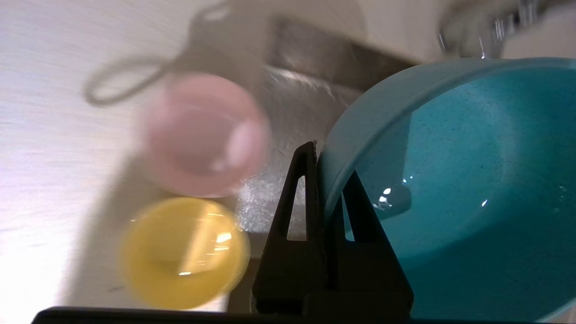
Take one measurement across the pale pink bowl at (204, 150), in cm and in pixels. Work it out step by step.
True size ≈ 13.3 cm
Edge pixels: (199, 196), (213, 75)
Size in the image = √((213 - 199)² + (196 - 75)²) = 122 px
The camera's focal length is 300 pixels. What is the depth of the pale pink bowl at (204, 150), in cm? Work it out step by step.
Depth = focal length · true size / size in the image = 300 · 13.3 / 122 = 32.7 cm
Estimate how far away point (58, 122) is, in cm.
30.0
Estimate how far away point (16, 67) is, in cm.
28.7
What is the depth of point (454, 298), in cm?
15.5
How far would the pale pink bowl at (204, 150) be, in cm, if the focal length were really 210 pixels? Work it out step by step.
Depth = focal length · true size / size in the image = 210 · 13.3 / 122 = 22.9 cm
